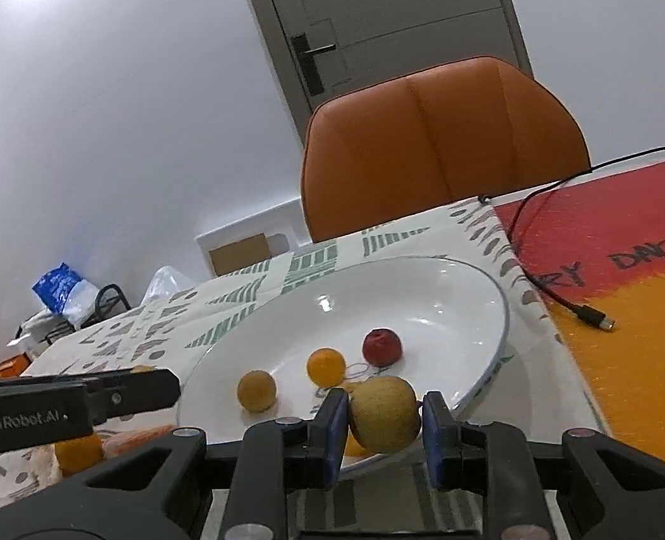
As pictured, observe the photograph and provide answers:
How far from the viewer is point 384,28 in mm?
1525

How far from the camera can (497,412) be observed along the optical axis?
0.223 m

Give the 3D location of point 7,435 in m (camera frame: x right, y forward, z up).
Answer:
(-0.107, 0.118, -0.051)

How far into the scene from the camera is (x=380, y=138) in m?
0.767

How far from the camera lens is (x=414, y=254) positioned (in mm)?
438

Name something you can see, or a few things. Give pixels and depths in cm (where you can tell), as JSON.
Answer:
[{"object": "round brown-green fruit", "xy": [384, 407], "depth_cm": 12.6}, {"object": "black cable", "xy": [585, 313]}]

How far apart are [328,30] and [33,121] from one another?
52.37 inches

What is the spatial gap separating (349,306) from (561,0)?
1.244m

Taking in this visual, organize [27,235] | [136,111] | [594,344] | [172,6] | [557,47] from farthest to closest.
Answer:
1. [27,235]
2. [136,111]
3. [172,6]
4. [557,47]
5. [594,344]

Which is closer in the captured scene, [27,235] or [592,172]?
[592,172]

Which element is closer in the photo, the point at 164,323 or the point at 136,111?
the point at 164,323

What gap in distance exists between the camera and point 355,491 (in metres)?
0.217

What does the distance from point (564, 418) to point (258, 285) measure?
0.375 meters

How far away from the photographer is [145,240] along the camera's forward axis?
189.7 centimetres

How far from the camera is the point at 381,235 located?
0.516 metres

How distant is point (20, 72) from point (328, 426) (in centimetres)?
226.2

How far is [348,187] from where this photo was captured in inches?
29.23

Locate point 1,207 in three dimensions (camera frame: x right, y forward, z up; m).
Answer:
(-1.627, 1.870, 0.314)
